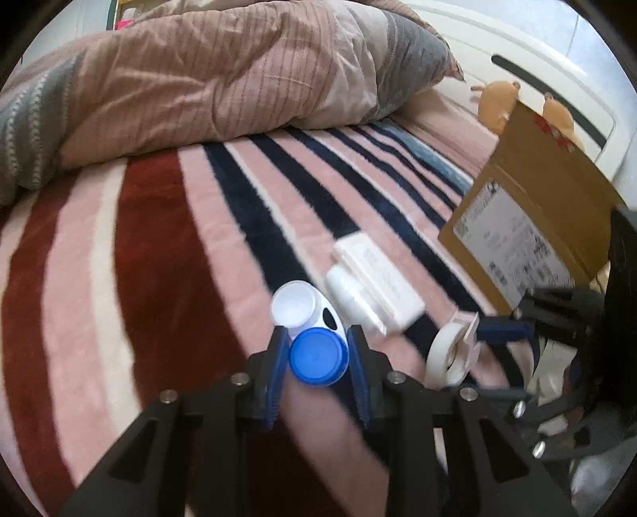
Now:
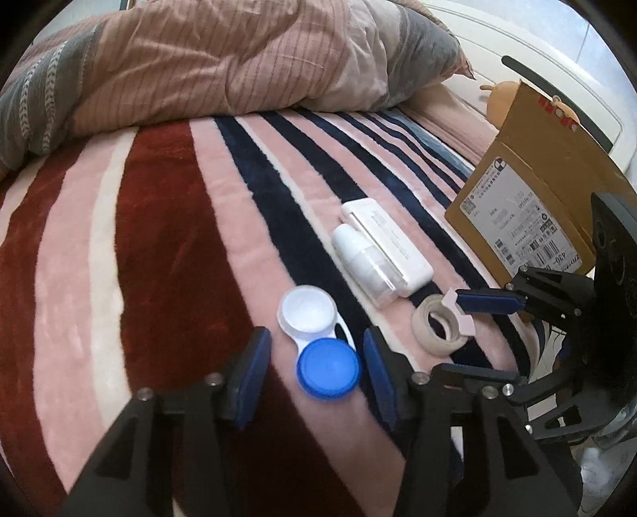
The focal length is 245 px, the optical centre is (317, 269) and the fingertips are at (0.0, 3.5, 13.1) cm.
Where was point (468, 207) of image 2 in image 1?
[461, 230]
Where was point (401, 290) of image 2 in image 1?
[393, 330]
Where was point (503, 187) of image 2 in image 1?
[496, 211]
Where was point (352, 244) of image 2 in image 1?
[345, 289]
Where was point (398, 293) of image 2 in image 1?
[390, 333]
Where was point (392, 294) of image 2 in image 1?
[384, 335]
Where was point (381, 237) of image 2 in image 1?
[373, 276]
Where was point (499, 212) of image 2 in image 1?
[492, 236]
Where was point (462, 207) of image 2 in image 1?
[456, 230]
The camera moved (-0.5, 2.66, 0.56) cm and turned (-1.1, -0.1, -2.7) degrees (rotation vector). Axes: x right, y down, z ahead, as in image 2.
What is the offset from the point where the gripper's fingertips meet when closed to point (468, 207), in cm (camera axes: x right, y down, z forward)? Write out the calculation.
Same point in image 1: (461, 230)
Lens distortion: too large to triangulate
Estimated depth: about 21.1 cm
Right of the camera: about 15.6 cm
Down from the camera: about -6.4 cm
From the fingertips = (right, down, depth) - fingertips = (15.6, -6.4, 21.1) - (0.0, 3.5, 13.1) = (15.6, -9.9, 8.0) cm
If I closed now, would that point be between the fingertips? no
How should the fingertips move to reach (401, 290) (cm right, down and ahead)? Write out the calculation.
Same point in image 1: (393, 330)
Lens distortion: small
With the camera's turn undone = (393, 330) rotated by (1.1, 0.1, 2.7) degrees = (390, 329)
Parallax in y = 329 - 290 = 39 px
Pixels from centre = 329 - 269 = 60 px
Depth = (focal length * move down - pixels from centre * move ahead) / parallax = (245 * 2.66 - 60 * 0.56) / 39 = (651.7 - 33.6) / 39 = 618.1 / 39 = 15.8 cm
Right of the camera: about 5.7 cm
Down from the camera: about 1.5 cm
From the fingertips = (right, down, depth) - fingertips = (5.7, 1.5, 15.8) - (0.0, 3.5, 13.1) = (5.7, -2.0, 2.7) cm
If I closed now, would that point be between the fingertips? no
